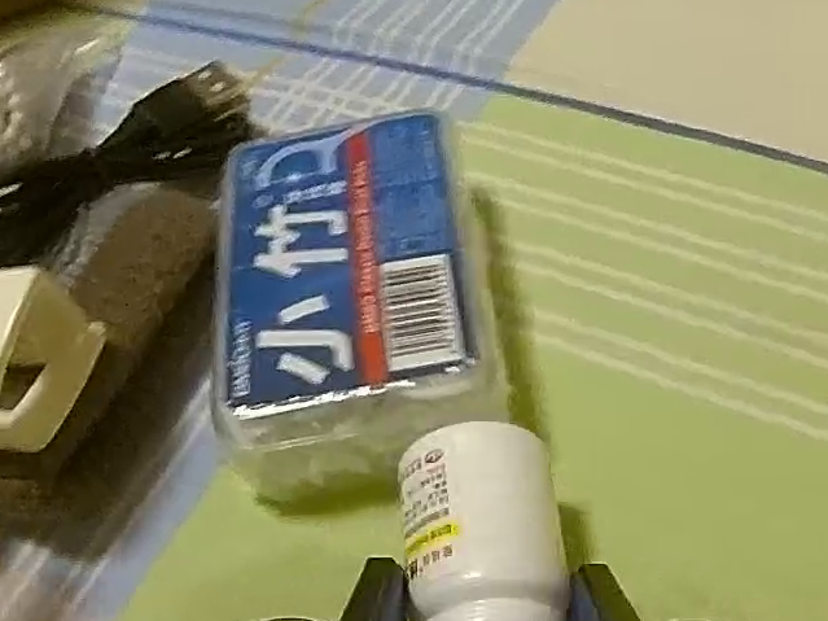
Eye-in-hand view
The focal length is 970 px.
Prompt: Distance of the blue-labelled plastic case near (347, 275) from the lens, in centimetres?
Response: About 18.8 centimetres from the camera.

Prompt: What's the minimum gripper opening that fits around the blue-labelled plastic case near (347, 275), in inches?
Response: Somewhere near 2.1 inches.

